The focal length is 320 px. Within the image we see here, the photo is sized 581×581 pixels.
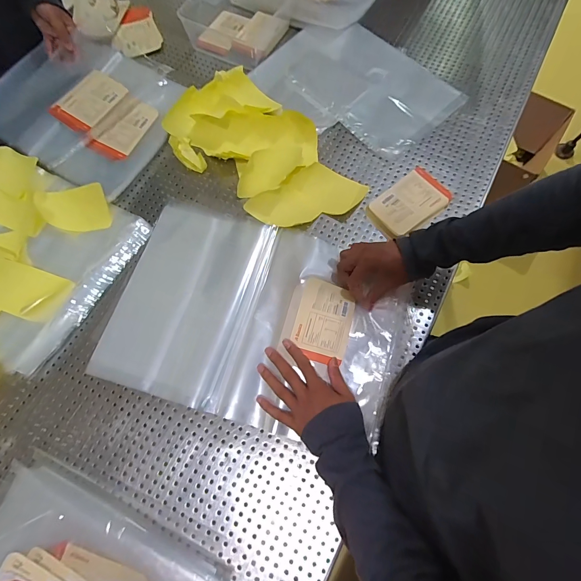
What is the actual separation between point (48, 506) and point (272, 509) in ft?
0.97

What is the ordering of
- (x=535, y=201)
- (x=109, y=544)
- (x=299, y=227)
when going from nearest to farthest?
(x=535, y=201)
(x=109, y=544)
(x=299, y=227)

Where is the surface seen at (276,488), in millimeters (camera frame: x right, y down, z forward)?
(-19, 279, 452)

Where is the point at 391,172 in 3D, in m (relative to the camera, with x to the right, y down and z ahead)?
(0.192, -0.225, 0.614)

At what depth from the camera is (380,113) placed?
650mm

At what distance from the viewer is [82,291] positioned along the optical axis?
530mm

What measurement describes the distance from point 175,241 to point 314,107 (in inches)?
15.65

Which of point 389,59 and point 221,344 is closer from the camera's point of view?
point 221,344

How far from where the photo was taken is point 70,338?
0.52 m

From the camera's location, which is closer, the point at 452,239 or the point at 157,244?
the point at 452,239

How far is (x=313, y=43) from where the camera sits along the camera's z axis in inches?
28.34

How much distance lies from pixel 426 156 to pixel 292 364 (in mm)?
474

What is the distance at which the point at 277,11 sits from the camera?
73.0 centimetres

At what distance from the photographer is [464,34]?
0.76 metres

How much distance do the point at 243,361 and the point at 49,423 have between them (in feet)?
0.99

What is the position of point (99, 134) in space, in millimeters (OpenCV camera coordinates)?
(-380, -312, 640)

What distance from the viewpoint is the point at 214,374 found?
493mm

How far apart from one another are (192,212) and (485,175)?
21.66 inches

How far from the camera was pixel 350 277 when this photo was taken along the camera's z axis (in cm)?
51.2

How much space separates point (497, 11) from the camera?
0.78 meters

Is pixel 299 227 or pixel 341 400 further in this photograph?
pixel 299 227

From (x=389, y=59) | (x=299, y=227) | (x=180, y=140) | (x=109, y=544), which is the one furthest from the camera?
(x=389, y=59)

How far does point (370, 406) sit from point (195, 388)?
26.1 centimetres
